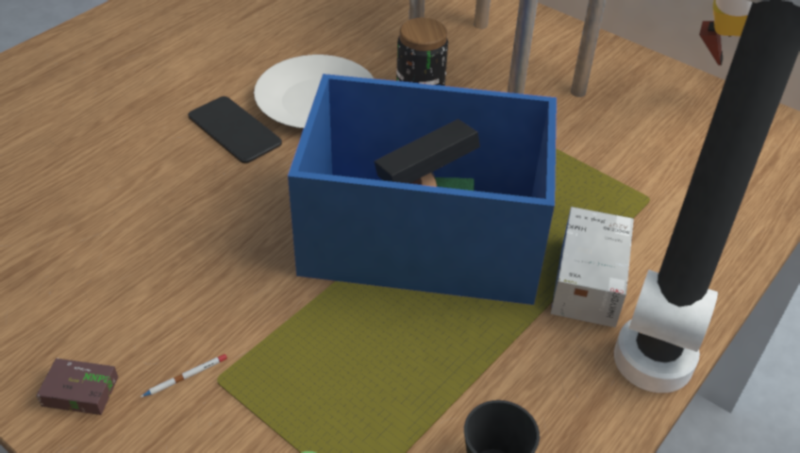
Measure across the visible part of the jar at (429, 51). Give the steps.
Actual span ~ 7.3 cm
Edges: (397, 50), (447, 52)
Apparent span = sqrt((447 - 397)**2 + (52 - 50)**2) = 50 px
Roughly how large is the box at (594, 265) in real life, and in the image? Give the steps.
Actual span ~ 14.1 cm
Edges: (585, 320), (604, 214)
Apparent span = sqrt((604 - 585)**2 + (320 - 214)**2) = 108 px
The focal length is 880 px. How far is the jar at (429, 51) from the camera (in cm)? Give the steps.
Distance = focal length * actual span / apparent span = 880 * 7.3 / 50 = 128.5 cm
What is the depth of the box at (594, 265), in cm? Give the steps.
Distance = focal length * actual span / apparent span = 880 * 14.1 / 108 = 114.9 cm
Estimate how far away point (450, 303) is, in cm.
108.5
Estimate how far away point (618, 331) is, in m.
1.06
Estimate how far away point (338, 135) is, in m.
1.19
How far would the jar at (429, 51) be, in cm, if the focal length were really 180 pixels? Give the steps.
Distance = focal length * actual span / apparent span = 180 * 7.3 / 50 = 26.3 cm
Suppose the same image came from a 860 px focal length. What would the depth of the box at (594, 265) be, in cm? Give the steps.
Distance = focal length * actual span / apparent span = 860 * 14.1 / 108 = 112.3 cm
